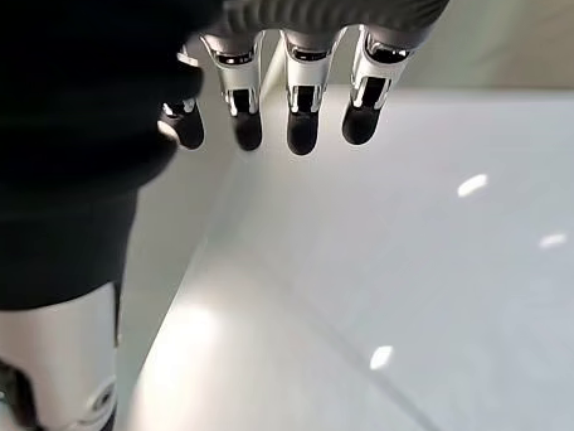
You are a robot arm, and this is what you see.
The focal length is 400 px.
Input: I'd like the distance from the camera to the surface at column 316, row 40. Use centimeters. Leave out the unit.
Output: 15
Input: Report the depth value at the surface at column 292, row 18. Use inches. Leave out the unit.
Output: 4
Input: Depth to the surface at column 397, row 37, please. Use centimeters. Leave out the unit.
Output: 13
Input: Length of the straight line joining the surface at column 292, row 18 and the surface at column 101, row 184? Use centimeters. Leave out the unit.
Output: 6
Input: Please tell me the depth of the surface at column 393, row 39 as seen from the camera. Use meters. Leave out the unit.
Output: 0.13
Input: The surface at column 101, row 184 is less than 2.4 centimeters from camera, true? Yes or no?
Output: No
